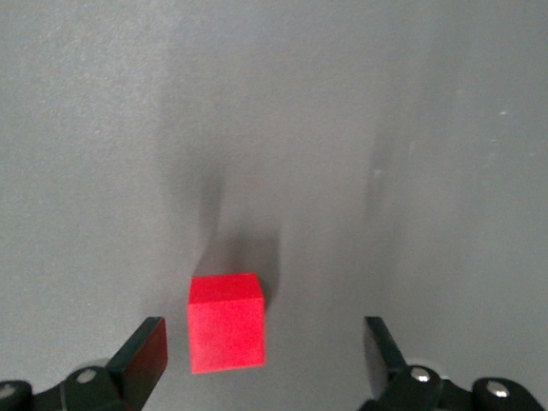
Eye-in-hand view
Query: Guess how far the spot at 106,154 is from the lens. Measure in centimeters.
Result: The camera is 18.2 cm from the spot at 106,154.
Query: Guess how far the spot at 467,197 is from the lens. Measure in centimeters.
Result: Roughly 21.8 cm.
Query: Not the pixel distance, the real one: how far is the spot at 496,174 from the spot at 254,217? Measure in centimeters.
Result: 14.8 cm or so.
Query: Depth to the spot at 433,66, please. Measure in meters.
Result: Maybe 0.202 m.
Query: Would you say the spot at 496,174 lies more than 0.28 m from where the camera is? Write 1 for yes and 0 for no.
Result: 0
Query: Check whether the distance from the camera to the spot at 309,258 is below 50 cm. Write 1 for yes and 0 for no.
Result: 1
